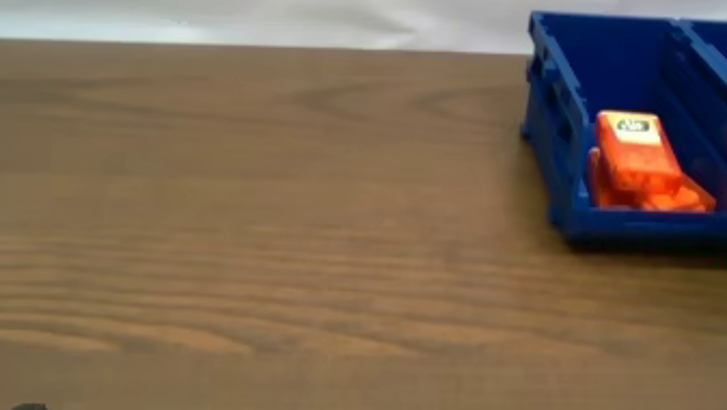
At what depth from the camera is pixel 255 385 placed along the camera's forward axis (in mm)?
299

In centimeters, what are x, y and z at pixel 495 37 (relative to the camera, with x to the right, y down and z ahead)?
(11.1, -14.0, 58.3)

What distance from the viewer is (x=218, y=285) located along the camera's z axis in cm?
34.9

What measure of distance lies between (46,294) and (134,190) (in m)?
0.09

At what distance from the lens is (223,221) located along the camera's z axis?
0.39m

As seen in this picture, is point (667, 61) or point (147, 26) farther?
point (147, 26)

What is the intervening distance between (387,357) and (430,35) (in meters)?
0.34

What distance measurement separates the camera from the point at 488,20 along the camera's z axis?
574mm

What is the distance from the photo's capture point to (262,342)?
1.047ft

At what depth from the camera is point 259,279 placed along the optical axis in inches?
13.96

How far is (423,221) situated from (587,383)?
0.13 m

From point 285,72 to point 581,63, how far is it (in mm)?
226

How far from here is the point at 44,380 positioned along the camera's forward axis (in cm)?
29.7

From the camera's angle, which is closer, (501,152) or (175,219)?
(175,219)

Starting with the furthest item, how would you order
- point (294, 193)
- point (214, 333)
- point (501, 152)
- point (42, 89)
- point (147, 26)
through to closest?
point (147, 26) > point (42, 89) > point (501, 152) > point (294, 193) > point (214, 333)

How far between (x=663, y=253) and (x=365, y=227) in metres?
0.17

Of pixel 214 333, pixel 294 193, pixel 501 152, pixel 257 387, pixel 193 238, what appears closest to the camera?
pixel 257 387

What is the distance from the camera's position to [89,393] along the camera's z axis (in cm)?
29.2

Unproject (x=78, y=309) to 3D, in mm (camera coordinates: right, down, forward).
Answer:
(-134, 49, 332)

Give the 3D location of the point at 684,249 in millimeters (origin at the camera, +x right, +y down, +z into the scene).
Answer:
(178, 24, 381)

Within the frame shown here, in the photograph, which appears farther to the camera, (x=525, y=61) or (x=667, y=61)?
(x=525, y=61)

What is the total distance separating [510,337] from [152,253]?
0.19 meters

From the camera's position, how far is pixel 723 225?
35.3 centimetres
